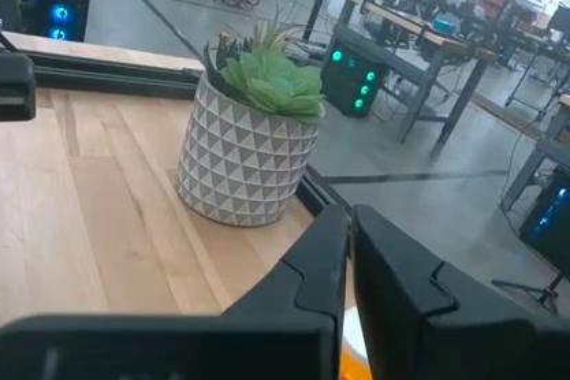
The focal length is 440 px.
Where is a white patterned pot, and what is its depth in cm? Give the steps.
Position in the image: (248, 146)
Edge pixels: (186, 137), (296, 186)
Apparent size = √((296 - 186)² + (186 - 137)²) = 120 px
Physical size ≈ 12.1 cm
Depth = focal length · physical size / apparent size = 440 · 12.1 / 120 = 44.4 cm
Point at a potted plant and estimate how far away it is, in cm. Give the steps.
Position in the image: (257, 111)
Edge pixels: (194, 105), (315, 133)
Apparent size = √((315 - 194)² + (133 - 105)²) = 124 px
Physical size ≈ 12.0 cm
Depth = focal length · physical size / apparent size = 440 · 12.0 / 124 = 42.6 cm
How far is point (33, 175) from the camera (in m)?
0.413
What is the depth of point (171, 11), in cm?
370.5
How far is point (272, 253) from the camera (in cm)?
43.5
